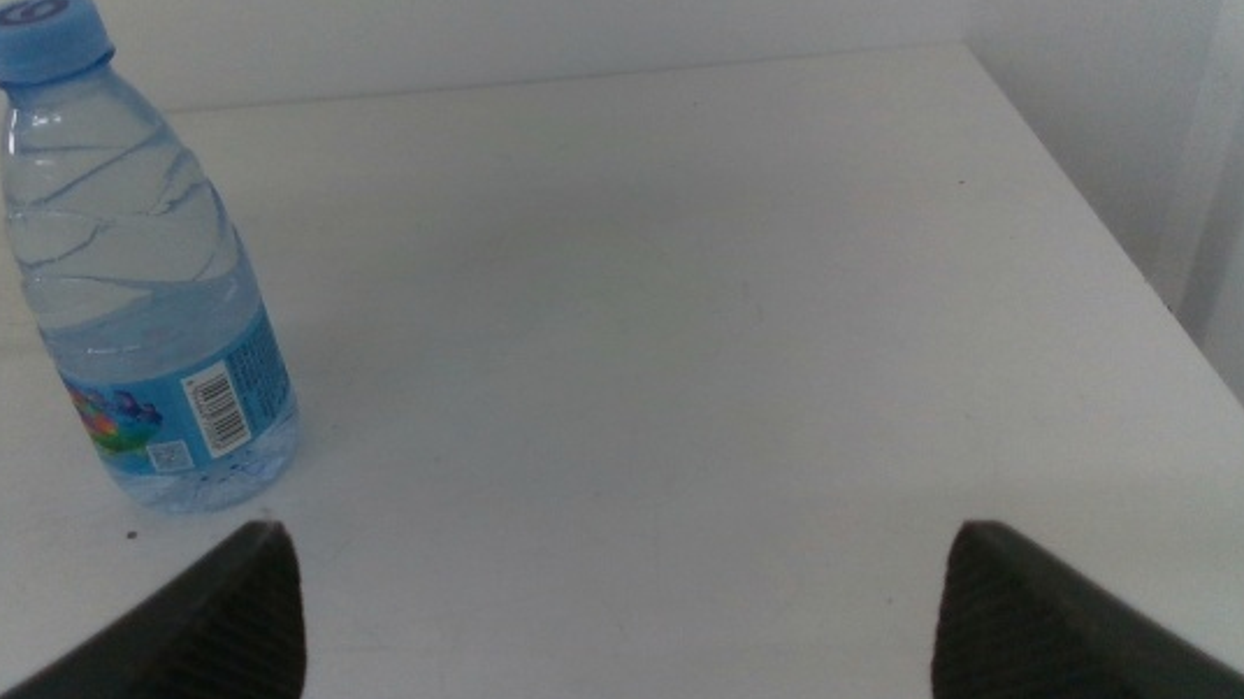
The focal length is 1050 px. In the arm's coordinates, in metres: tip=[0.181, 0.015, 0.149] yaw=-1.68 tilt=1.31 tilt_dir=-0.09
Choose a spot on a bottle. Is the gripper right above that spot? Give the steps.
Bottle: pixel (124, 238)
Where the gripper would land: below the image
Error right in the image ≈ -0.135 m
Error up in the image ≈ 0.178 m
Image right, in the arm's axes = (cos(yaw), sin(yaw)) = (cos(-1.68), sin(-1.68)) = (-0.109, -0.994)
Image up, in the arm's axes = (-sin(yaw), cos(yaw)) = (0.994, -0.109)
Move = error right · image right + error up · image up = -0.135 · (-0.109, -0.994) + 0.178 · (0.994, -0.109) = (0.192, 0.115) m
New position = tip + move = (0.181, 0.015) + (0.192, 0.115) = (0.373, 0.130) m
Length of the move = √(0.192² + 0.115²) = 0.224 m
Lined up (within 0.02 m)? 0.224 ≥ 0.02, so no
